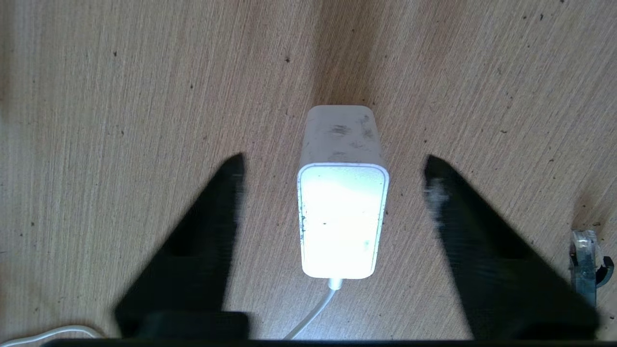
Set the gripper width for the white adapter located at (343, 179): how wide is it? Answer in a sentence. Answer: The estimated width of the white adapter located at (343, 179) is 2.8 cm.
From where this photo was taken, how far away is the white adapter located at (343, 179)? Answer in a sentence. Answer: Seen from the camera, the white adapter located at (343, 179) lies at a depth of 9.7 cm.
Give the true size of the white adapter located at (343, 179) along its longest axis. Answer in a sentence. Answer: The object referred to as the white adapter located at (343, 179) is roughly 6.8 cm long.
